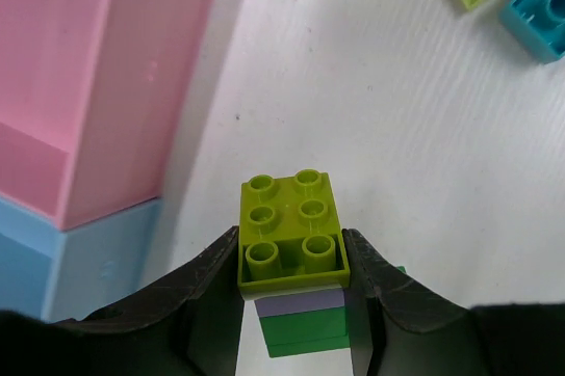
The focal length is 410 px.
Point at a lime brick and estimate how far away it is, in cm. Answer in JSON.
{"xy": [291, 243], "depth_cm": 12.1}
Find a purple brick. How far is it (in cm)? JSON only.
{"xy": [329, 298], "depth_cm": 12.9}
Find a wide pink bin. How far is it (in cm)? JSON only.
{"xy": [62, 94], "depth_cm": 24.6}
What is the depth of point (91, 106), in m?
0.164
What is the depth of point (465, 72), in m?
0.196
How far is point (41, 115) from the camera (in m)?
0.253
